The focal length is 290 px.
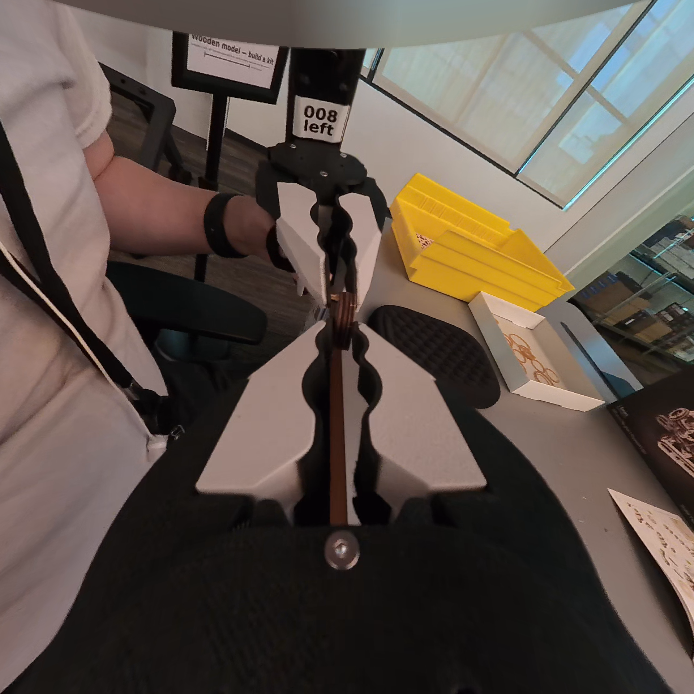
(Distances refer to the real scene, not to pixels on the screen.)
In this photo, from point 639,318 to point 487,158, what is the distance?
8.472 ft

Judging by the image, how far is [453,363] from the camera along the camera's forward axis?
0.354 m

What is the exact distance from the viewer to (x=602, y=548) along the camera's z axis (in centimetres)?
29.8

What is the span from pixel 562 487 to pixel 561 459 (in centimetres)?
4.3

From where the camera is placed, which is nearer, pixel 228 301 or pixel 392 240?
pixel 228 301

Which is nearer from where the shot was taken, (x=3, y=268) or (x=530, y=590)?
(x=530, y=590)

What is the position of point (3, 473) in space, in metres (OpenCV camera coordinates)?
(-0.161, 0.059, 0.137)

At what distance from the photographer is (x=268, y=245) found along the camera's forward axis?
23.0 centimetres

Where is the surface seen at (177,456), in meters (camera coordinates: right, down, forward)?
(-0.041, 0.026, 0.071)

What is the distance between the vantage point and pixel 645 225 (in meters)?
2.738

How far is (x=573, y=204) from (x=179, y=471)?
391.1cm

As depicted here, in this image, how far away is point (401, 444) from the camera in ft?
0.241

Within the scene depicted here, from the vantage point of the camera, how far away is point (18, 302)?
14.1 centimetres

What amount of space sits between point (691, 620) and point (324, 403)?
392mm

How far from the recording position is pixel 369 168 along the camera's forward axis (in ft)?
8.320

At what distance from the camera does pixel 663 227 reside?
2.763 meters

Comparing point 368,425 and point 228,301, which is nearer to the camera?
point 368,425
